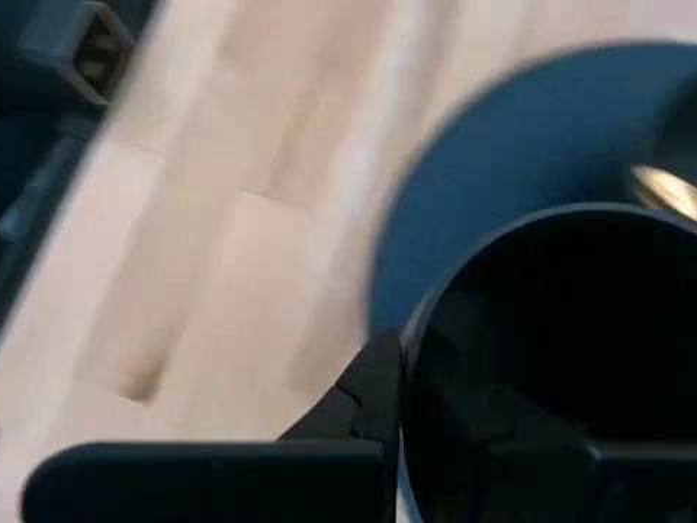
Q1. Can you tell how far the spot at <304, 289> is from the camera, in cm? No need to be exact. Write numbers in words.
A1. twenty-seven centimetres

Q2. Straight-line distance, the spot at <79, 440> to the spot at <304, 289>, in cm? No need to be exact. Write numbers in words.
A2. fourteen centimetres

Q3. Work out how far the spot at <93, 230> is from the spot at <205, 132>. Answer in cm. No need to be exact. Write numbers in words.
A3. nine centimetres

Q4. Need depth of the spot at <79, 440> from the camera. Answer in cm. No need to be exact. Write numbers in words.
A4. twenty-five centimetres

